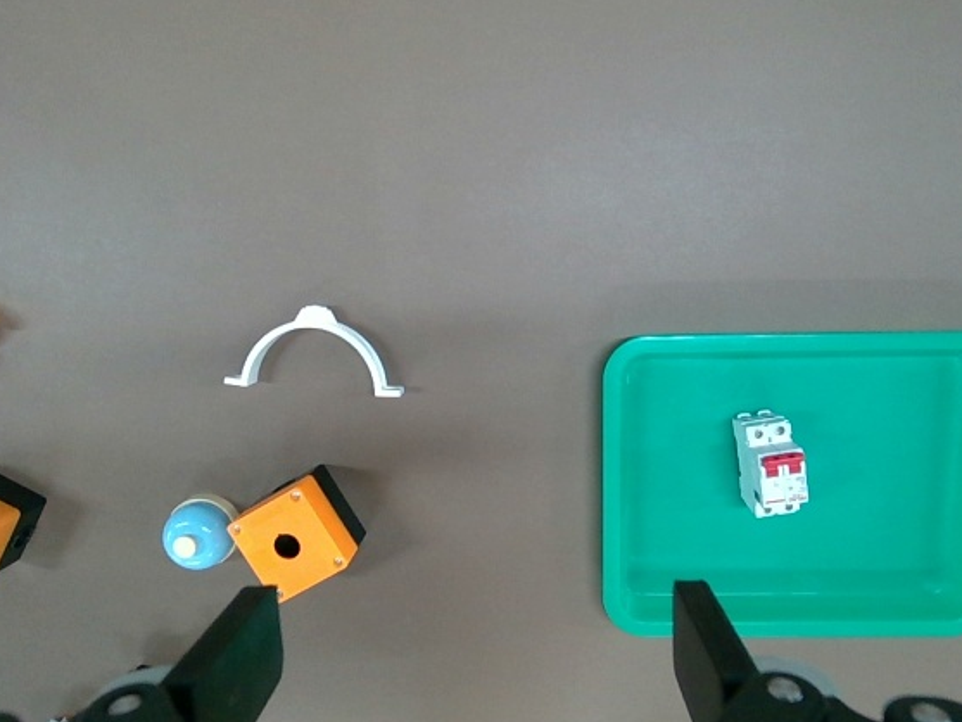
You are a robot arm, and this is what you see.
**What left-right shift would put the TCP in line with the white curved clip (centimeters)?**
15.4 centimeters left

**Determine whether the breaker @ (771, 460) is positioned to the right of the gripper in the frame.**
yes

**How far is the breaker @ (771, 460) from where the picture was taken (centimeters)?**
50.8 centimeters

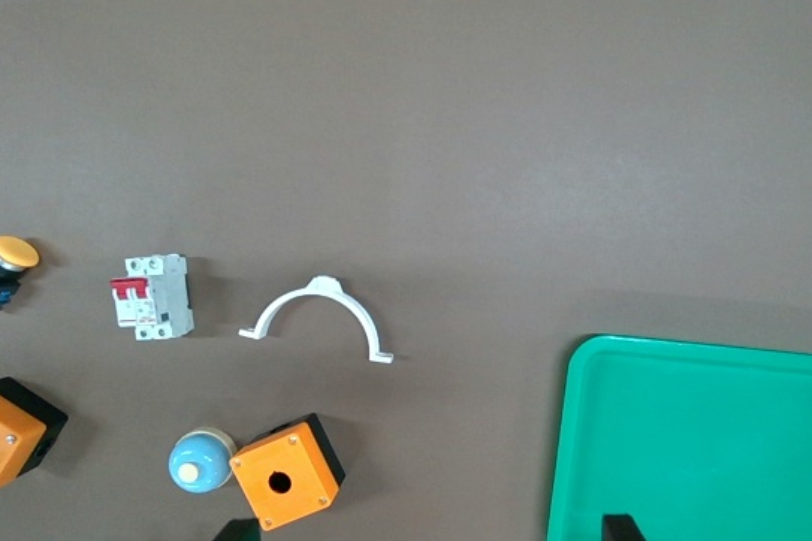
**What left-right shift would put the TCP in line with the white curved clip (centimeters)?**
12.5 centimeters left

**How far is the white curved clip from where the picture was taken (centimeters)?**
55.7 centimeters

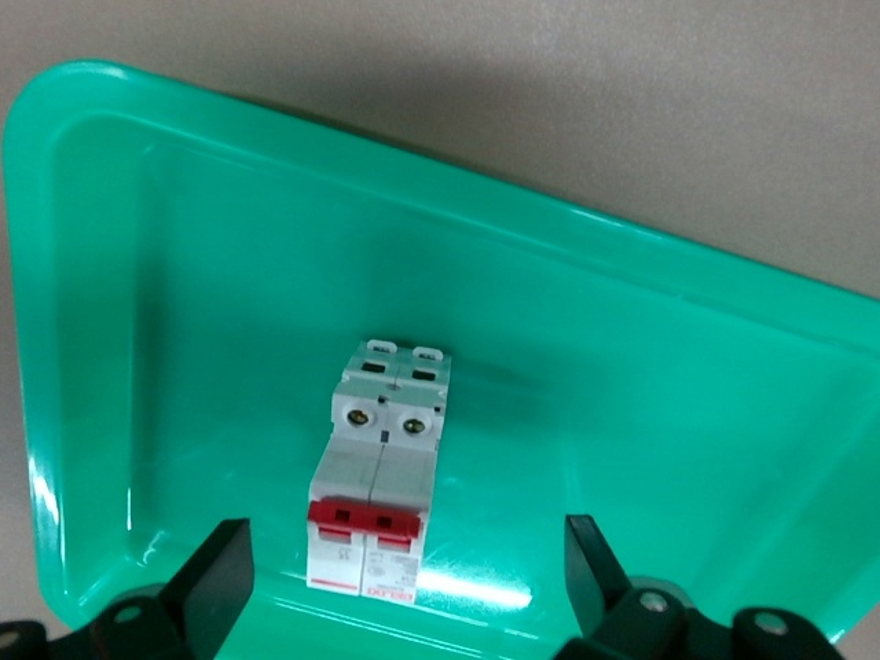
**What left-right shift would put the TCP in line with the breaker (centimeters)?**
1.0 centimeters left

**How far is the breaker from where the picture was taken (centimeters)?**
15.3 centimeters

